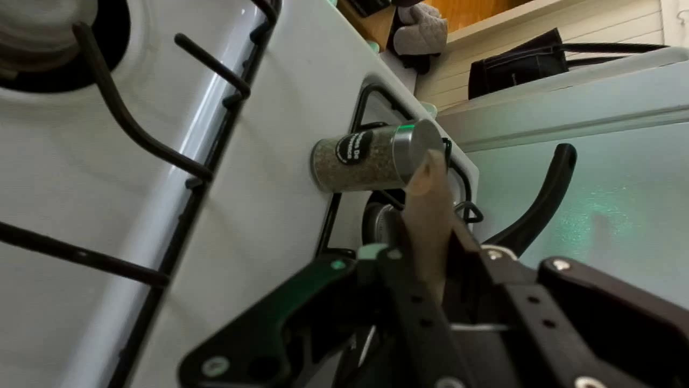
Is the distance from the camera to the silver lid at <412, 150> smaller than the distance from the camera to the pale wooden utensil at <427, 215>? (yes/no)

No.

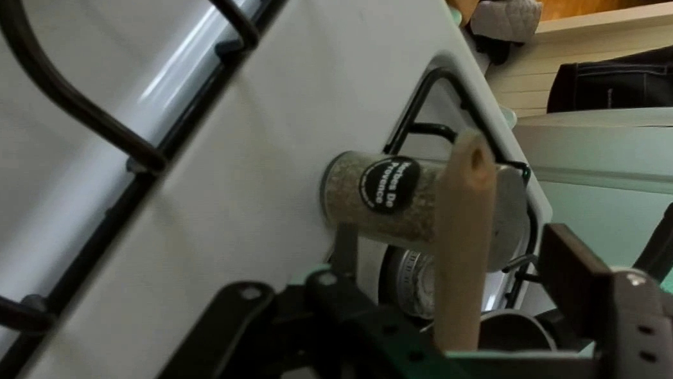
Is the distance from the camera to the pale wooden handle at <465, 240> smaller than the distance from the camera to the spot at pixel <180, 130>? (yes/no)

Yes.

